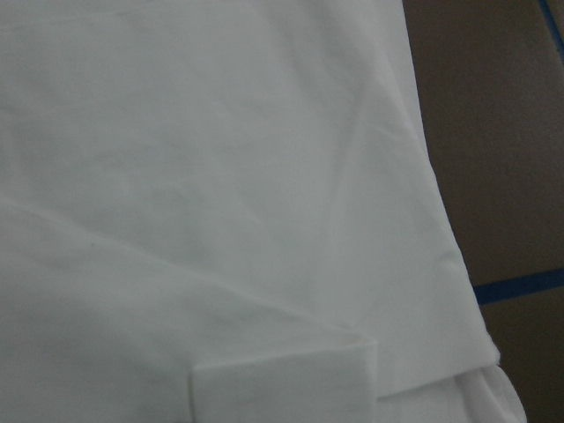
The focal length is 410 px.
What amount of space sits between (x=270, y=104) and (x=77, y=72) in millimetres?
84

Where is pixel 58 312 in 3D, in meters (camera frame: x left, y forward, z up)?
(0.077, 0.139, -0.035)

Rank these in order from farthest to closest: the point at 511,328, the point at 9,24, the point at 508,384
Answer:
the point at 511,328 > the point at 508,384 > the point at 9,24

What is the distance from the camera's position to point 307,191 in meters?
0.188

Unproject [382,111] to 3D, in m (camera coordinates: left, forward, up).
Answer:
(-0.051, 0.210, 0.051)

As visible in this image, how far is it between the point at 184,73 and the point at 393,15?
5.58 inches

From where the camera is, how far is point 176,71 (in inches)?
7.27

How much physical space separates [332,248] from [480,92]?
15.9 cm

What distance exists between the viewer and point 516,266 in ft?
0.742

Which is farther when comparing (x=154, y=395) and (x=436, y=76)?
(x=436, y=76)

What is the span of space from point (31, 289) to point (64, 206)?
31 millimetres

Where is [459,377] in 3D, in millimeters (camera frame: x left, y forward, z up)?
(-80, 184, -76)

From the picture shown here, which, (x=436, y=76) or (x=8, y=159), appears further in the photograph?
(x=436, y=76)

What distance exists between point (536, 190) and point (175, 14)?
0.754ft

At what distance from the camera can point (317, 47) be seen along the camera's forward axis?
8.41 inches

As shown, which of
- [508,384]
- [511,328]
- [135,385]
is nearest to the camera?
[135,385]

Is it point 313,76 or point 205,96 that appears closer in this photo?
point 205,96

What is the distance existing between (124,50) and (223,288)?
0.113 m

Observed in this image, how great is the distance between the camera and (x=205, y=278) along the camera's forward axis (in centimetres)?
15.9

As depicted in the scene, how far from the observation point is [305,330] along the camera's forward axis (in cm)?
16.7

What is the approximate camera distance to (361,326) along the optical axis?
0.175 m

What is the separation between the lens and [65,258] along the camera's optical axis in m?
0.145

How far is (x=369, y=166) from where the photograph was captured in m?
0.200
